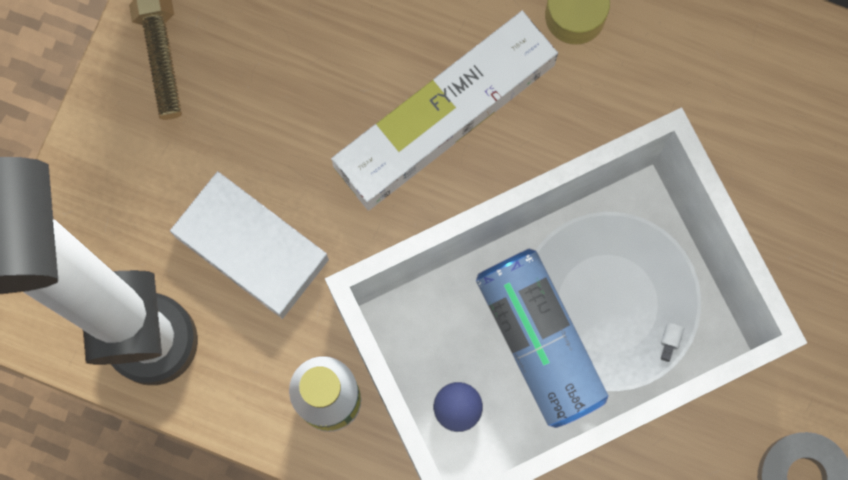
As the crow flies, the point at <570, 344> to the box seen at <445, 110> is 0.2 m.
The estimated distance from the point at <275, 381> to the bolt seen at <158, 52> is 0.3 m.
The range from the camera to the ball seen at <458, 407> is 1.3 m.
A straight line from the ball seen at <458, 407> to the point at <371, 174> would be 0.2 m long.
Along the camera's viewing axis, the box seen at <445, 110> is 1.3 m out.
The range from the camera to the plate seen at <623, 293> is 1.3 m.
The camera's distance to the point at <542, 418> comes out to 1.3 m.
